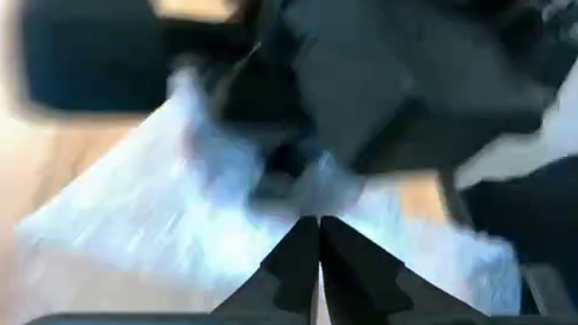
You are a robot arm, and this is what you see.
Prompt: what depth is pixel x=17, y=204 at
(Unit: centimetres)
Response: 22.7 centimetres.

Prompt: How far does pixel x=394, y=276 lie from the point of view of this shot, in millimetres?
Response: 69 millimetres.

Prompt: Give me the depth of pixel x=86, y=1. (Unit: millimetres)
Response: 108 millimetres.

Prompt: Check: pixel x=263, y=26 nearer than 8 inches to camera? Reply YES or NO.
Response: YES.

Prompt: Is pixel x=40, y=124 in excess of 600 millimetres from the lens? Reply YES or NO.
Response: NO.

